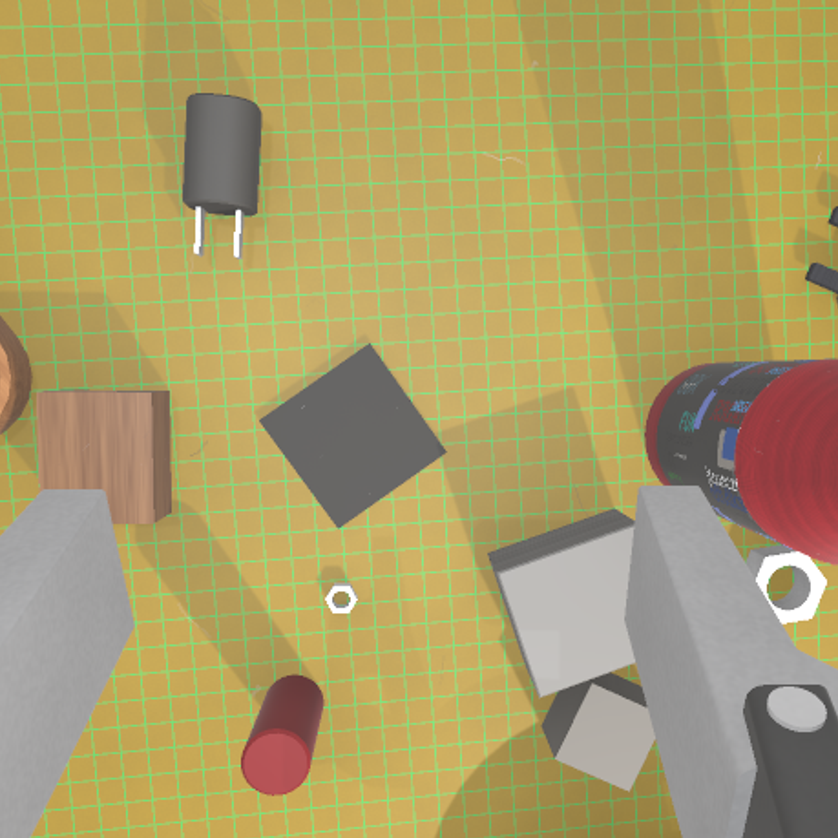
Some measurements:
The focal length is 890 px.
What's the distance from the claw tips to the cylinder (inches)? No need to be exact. around 7 inches
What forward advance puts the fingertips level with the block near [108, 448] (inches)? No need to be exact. around 6 inches
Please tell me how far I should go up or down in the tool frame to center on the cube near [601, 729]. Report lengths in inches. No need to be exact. 6 inches down
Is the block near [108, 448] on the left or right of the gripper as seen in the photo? left
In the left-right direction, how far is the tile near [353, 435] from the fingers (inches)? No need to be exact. 1 inch to the left
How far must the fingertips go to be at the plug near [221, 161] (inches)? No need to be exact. around 8 inches
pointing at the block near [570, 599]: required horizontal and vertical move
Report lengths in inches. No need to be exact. 2 inches to the right / 5 inches down
